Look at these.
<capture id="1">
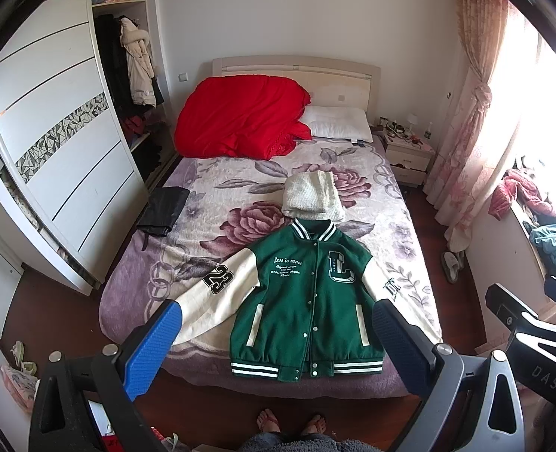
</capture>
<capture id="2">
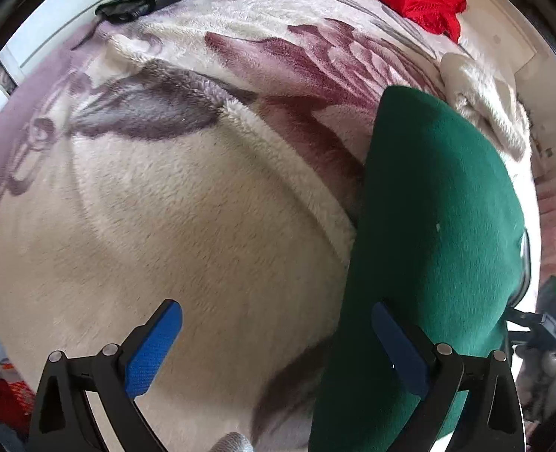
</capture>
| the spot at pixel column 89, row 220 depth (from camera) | 13.3 centimeters |
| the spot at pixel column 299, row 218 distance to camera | 16.6 centimeters |
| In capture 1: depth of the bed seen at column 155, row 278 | 81.6 centimeters |
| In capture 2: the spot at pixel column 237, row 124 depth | 15.9 centimeters |
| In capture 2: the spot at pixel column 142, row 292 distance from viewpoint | 13.1 centimeters |
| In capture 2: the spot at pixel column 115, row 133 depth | 15.3 centimeters |
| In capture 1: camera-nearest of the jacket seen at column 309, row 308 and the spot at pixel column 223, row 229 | The jacket seen at column 309, row 308 |
